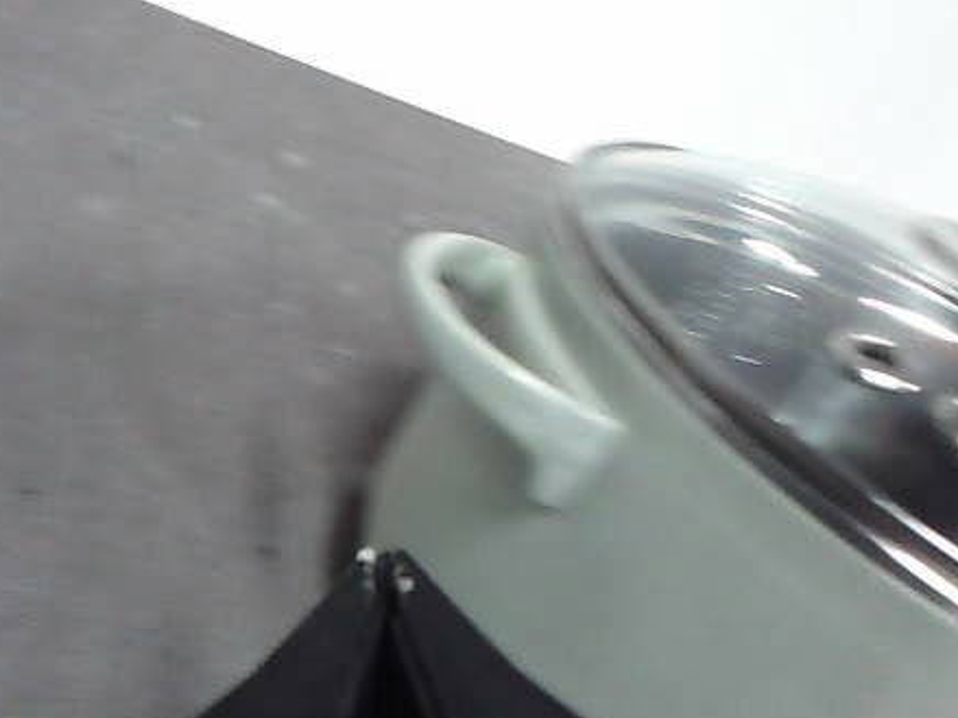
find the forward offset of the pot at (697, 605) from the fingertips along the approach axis About 0.053 m
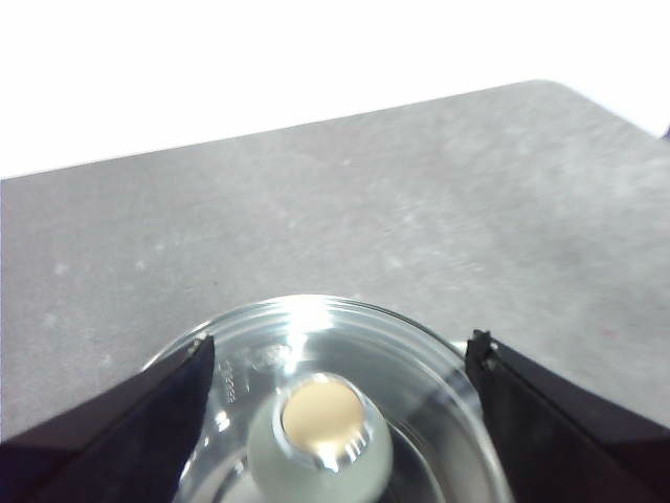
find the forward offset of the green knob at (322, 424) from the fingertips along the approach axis About 0.055 m
